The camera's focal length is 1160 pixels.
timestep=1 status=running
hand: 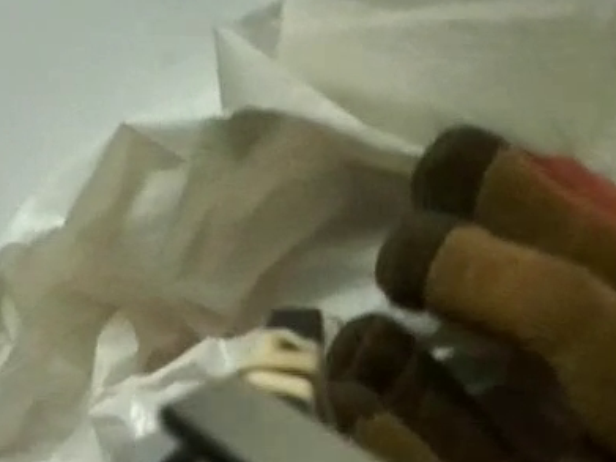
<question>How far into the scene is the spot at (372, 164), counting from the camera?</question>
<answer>32.7 cm, roughly.</answer>
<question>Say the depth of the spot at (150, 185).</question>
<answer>Depth: 33.0 cm.</answer>
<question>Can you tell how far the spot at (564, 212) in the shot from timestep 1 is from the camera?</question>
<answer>It's roughly 29.3 cm from the lens.</answer>
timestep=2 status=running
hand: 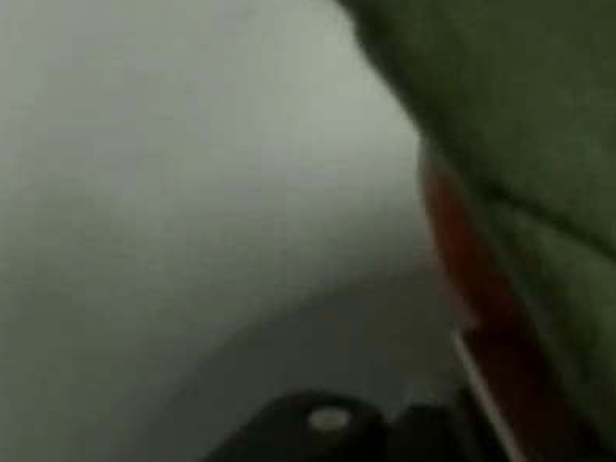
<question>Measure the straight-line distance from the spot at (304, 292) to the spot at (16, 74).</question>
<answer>6.6 cm or so.</answer>
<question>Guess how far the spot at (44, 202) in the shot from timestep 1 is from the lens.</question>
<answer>The depth is 36.8 cm.</answer>
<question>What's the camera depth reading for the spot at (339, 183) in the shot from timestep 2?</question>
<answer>Estimated at 20.7 cm.</answer>
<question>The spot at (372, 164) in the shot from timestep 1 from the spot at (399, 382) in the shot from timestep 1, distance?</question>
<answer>I get 6.2 cm.</answer>
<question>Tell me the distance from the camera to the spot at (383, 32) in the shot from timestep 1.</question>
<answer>I'd say 32.4 cm.</answer>
